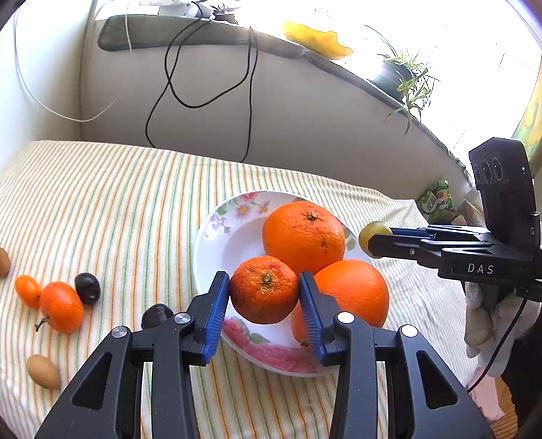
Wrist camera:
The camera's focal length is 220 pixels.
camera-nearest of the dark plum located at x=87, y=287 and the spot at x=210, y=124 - The dark plum located at x=87, y=287
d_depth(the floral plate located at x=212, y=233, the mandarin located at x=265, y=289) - 6 centimetres
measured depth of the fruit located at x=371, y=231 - 17 centimetres
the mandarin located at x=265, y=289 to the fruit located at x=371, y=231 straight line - 11 centimetres
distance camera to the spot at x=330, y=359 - 7 centimetres
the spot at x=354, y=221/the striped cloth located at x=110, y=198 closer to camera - The striped cloth located at x=110, y=198
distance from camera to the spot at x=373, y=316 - 11 centimetres
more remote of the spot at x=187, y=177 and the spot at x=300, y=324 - The spot at x=187, y=177
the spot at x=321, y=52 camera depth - 35 centimetres
